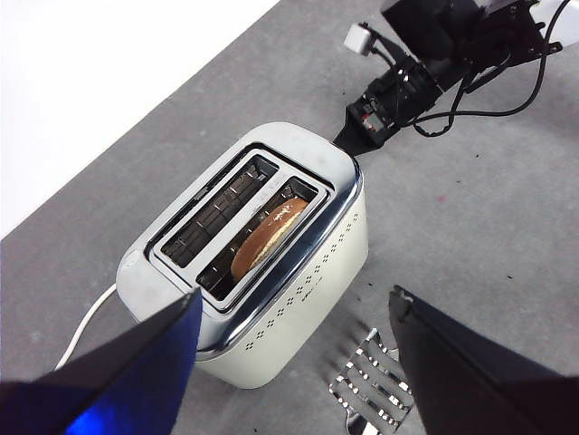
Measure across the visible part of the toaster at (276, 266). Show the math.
True size ≈ 21.1 cm
Edge pixels: (185, 190), (329, 310)
Apparent size = √((329 - 185)² + (310 - 190)²) = 187 px
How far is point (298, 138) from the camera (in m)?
0.436
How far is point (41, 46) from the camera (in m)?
0.598
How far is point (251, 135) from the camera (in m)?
0.452
